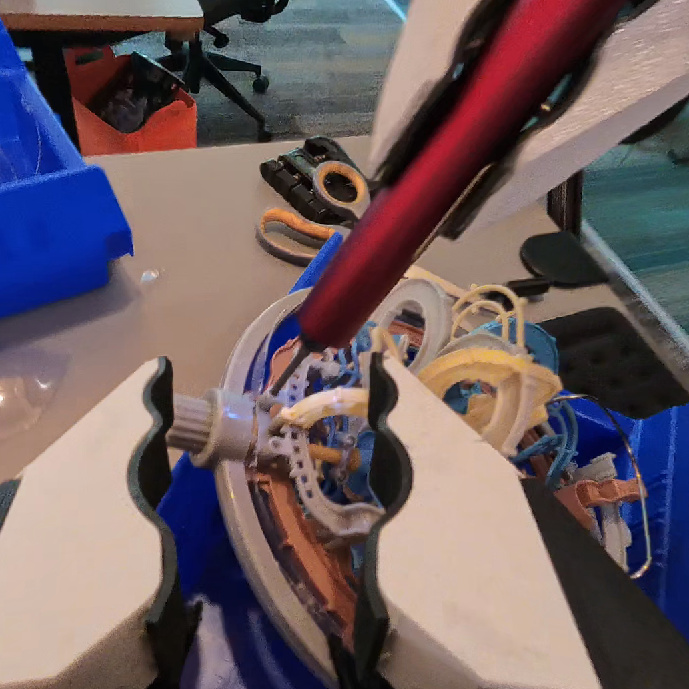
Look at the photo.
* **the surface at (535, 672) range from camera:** 6.2 centimetres
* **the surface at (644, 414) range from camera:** 38.6 centimetres
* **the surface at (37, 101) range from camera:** 40.6 centimetres
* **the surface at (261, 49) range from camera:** 270.5 centimetres
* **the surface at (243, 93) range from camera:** 242.5 centimetres
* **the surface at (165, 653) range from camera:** 6.7 centimetres
